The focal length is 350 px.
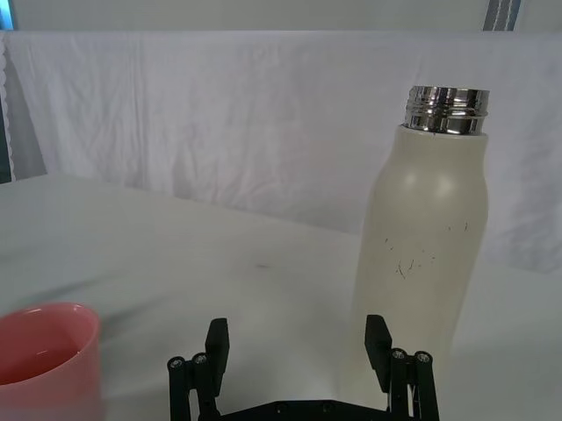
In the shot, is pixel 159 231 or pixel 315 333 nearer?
pixel 315 333

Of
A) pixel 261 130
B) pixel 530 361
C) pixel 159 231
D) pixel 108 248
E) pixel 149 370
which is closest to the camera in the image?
pixel 149 370

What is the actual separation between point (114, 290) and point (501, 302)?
1.454 ft

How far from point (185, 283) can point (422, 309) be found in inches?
11.68

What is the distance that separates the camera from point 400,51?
19.95 inches

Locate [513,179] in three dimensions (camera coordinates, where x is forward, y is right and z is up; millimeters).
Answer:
(506, 339, 54)

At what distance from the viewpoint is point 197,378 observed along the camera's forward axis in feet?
0.46

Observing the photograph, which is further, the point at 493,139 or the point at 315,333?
the point at 493,139

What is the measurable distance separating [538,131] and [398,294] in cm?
45.5

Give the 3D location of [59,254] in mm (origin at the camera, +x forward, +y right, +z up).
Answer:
(455, -297, -51)

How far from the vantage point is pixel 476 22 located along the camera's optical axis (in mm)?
625

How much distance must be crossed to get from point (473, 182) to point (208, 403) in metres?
0.14

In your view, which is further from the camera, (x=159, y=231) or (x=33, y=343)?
(x=159, y=231)

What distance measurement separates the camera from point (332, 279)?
0.43 metres

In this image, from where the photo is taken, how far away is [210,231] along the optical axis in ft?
1.82

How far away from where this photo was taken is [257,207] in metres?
0.69

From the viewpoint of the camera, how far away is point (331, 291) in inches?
15.84

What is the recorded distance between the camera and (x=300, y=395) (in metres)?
0.26

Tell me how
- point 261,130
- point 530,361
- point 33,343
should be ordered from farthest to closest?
point 261,130
point 530,361
point 33,343

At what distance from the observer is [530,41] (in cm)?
45.1

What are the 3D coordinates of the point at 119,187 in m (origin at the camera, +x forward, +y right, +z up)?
(0.767, -0.365, 0.064)

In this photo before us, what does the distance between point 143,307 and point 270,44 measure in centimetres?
45.8

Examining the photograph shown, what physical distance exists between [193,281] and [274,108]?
1.136 feet
